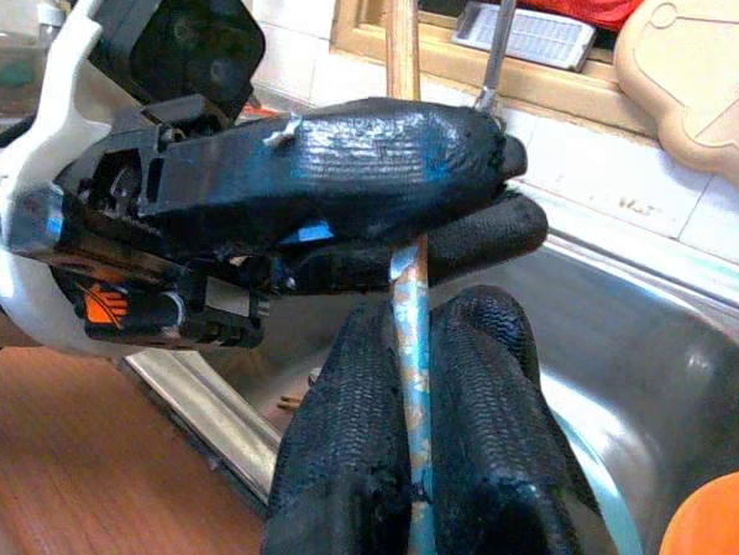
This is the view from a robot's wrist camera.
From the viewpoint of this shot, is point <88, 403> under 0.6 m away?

yes

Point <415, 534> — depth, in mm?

Its depth is about 70 mm.

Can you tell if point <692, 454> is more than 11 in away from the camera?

yes

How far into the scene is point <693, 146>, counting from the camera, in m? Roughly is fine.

It's roughly 0.47 m from the lens.

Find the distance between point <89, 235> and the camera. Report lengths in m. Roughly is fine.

Roughly 0.09 m.

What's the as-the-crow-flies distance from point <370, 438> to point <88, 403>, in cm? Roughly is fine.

That's roughly 23 cm.

